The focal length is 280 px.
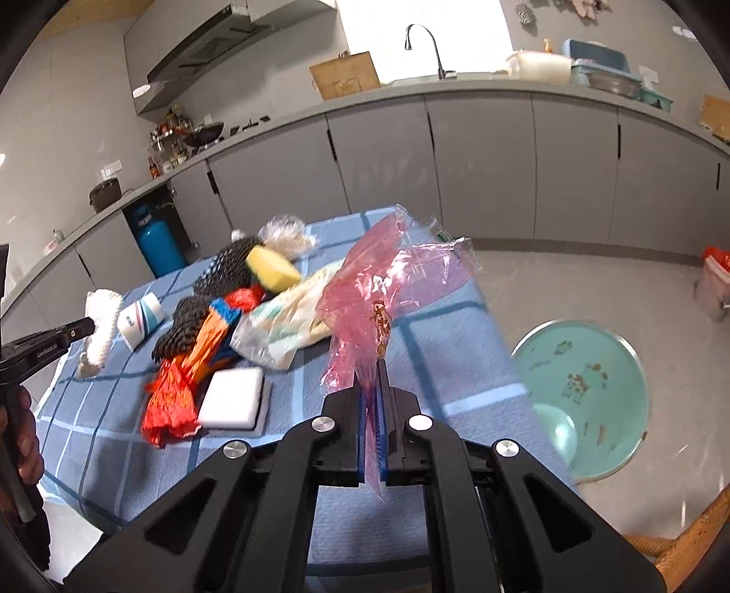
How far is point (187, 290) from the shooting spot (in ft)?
1.487

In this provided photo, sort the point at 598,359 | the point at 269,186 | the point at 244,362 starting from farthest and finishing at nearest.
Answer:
the point at 269,186
the point at 598,359
the point at 244,362

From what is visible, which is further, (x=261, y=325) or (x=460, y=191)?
(x=460, y=191)

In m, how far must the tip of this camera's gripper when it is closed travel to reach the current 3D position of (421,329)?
0.141

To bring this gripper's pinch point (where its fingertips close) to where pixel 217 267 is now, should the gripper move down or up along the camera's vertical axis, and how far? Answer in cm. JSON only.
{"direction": "up", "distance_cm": 8.7}

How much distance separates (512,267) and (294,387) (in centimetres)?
113.9

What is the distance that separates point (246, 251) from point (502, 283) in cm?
99.2

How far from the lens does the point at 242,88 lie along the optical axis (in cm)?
148.1

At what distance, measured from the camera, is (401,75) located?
1.255 meters

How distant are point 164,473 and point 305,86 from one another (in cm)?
198.6

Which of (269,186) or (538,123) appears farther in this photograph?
(269,186)

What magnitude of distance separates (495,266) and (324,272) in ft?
3.474

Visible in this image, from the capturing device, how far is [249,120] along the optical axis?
1645mm

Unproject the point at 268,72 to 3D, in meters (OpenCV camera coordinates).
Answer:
(-0.668, -1.562, 1.375)

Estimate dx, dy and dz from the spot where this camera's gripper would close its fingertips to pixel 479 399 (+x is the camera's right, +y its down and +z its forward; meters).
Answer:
(0.082, 0.036, 0.056)

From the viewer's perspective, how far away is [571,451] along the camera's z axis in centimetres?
34.1

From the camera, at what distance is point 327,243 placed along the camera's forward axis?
456mm

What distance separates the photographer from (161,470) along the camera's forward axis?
6.90 inches

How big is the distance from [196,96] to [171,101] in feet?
1.150

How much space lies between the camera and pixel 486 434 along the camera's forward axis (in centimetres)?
16.3

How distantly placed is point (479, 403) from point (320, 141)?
4.114ft

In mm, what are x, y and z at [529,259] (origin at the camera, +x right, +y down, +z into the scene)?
(742, -182, 1116)

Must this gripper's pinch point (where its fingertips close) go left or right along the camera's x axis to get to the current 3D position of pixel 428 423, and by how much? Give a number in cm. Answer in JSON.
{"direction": "right", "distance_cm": 1.8}

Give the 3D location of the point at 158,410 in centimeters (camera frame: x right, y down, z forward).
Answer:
(-19.2, 10.3, 19.5)

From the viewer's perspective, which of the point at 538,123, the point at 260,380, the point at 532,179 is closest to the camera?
the point at 260,380

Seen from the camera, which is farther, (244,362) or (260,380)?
(244,362)

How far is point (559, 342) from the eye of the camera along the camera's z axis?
344 millimetres
